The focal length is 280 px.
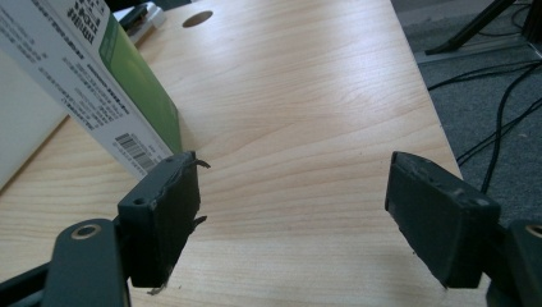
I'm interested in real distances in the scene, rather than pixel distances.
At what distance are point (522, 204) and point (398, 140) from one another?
77.1 centimetres

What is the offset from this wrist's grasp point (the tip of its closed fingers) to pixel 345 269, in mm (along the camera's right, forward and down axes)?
(24, 10, 45)

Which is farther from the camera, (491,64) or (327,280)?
(491,64)

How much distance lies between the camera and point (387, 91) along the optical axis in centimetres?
19.0

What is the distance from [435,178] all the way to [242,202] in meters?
0.109

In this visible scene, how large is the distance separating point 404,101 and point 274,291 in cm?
14.0

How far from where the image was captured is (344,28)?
262mm

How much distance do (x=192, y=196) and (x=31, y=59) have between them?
96mm

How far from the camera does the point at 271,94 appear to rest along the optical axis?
0.742 ft

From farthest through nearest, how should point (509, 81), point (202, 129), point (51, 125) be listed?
point (509, 81) > point (51, 125) > point (202, 129)

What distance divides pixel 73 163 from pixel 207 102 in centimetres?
13.2

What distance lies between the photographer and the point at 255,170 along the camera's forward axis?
17.6 centimetres

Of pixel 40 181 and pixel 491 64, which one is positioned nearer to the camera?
pixel 40 181

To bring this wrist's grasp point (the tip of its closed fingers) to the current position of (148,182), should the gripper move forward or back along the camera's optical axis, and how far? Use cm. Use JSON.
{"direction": "back", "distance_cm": 3.5}

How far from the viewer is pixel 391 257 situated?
0.119 meters

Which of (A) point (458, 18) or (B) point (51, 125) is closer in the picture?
(B) point (51, 125)

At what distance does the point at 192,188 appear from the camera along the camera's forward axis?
9.4 cm

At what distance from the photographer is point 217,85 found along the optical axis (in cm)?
26.1

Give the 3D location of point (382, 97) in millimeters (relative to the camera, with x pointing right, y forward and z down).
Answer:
(76, 187, -37)

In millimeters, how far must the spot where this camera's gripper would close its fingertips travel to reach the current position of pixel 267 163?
66

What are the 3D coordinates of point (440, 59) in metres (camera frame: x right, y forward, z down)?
(0.680, 1.104, -0.375)

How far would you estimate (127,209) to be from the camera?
66 mm

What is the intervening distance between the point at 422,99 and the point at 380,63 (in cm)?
5.2

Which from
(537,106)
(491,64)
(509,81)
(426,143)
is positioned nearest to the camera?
(426,143)

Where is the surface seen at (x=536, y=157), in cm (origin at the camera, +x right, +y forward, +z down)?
(71.7, 74.5, 1.3)

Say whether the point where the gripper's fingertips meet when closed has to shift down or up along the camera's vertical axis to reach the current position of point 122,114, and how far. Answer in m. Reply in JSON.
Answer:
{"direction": "up", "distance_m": 0.027}

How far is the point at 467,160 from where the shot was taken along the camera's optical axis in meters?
0.797
